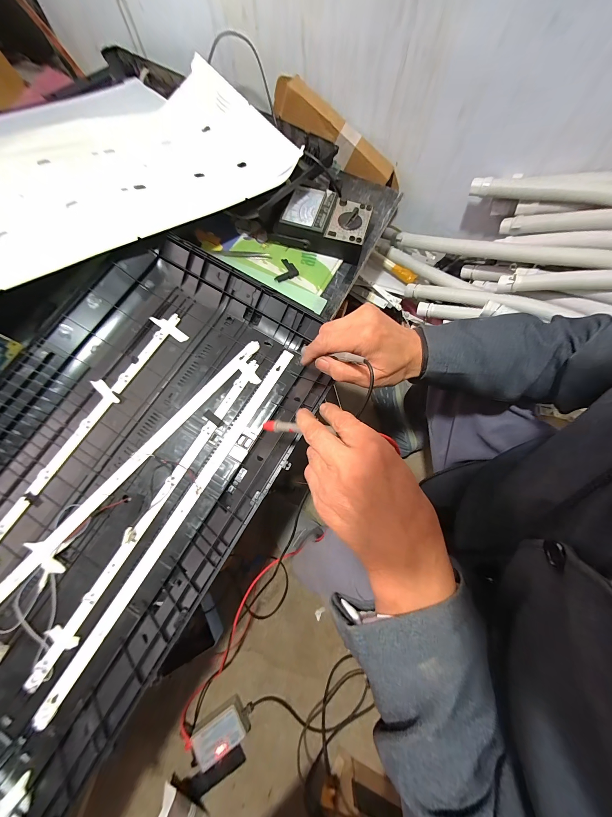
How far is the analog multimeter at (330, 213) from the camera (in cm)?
52.9
